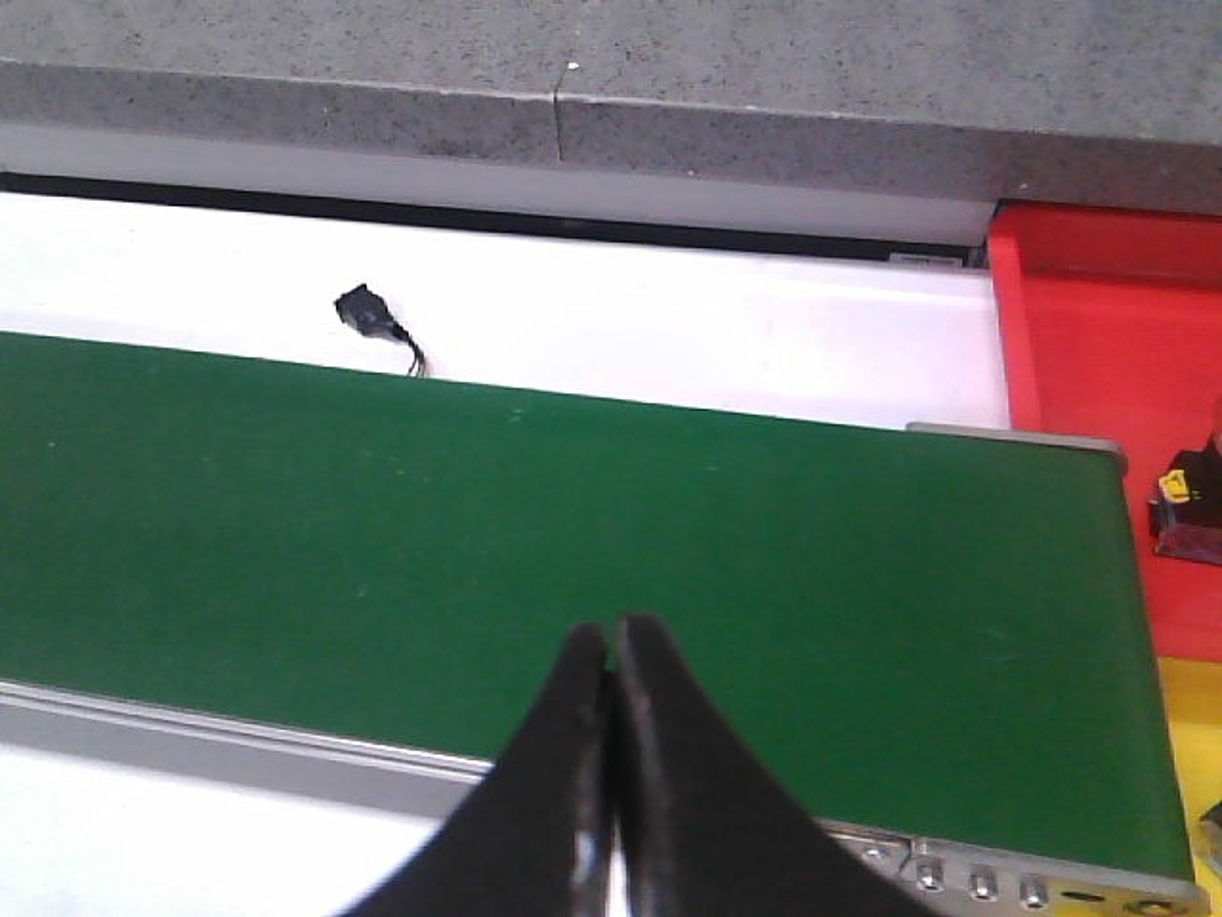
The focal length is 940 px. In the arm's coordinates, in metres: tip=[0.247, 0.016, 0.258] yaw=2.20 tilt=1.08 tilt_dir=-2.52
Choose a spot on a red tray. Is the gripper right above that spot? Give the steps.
Red tray: pixel (1108, 325)
Where the gripper would land: below the picture
Gap right in the picture ≈ 0.248 m
Gap up in the picture ≈ 0.301 m
Picture right, in the arm's axes = (cos(yaw), sin(yaw)) = (cos(2.20), sin(2.20)) = (-0.589, 0.808)
Picture up, in the arm's axes = (-sin(yaw), cos(yaw)) = (-0.808, -0.589)
Move = gap right · picture right + gap up · picture up = 0.248 · (-0.589, 0.808) + 0.301 · (-0.808, -0.589) = (-0.389, 0.023) m
New position = tip + move = (0.247, 0.016) + (-0.389, 0.023) = (-0.142, 0.039) m
Length of the move = √((-0.389)² + 0.023²) = 0.390 m
Lined up (within 0.02 m)? 0.390 ≥ 0.02, so no
